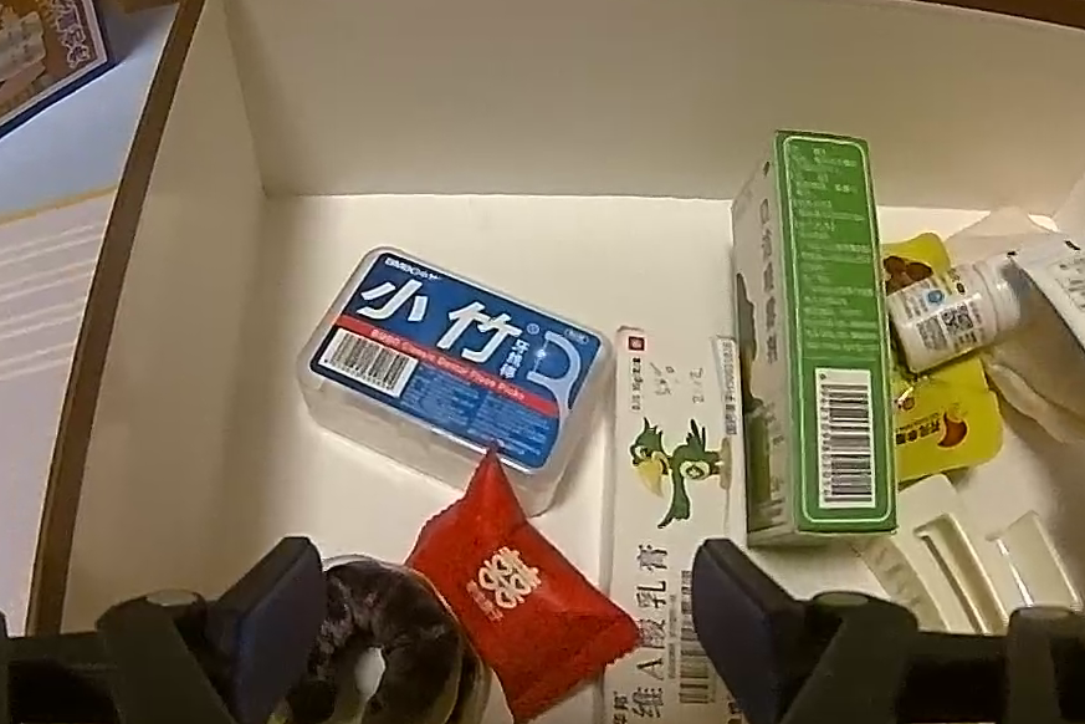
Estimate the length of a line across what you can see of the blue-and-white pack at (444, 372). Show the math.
True size ≈ 8.4 cm
Edges: (322, 318), (580, 433)
Size in the image = √((580 - 322)² + (433 - 318)²) = 282 px
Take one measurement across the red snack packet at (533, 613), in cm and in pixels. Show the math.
True size ≈ 5.9 cm
Edges: (455, 503), (582, 683)
Size in the image = √((582 - 455)² + (683 - 503)²) = 220 px
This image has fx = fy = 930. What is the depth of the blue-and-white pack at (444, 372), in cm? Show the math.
Depth = focal length × true size / size in the image = 930 × 8.4 / 282 = 27.7 cm
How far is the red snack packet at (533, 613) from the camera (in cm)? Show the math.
Depth = focal length × true size / size in the image = 930 × 5.9 / 220 = 24.9 cm
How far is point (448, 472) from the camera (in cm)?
27.3
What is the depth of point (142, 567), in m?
0.190
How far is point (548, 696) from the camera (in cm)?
23.4
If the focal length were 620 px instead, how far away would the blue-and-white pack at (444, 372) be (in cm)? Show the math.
Depth = focal length × true size / size in the image = 620 × 8.4 / 282 = 18.5 cm
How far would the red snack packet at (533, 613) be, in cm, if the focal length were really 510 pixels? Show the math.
Depth = focal length × true size / size in the image = 510 × 5.9 / 220 = 13.7 cm
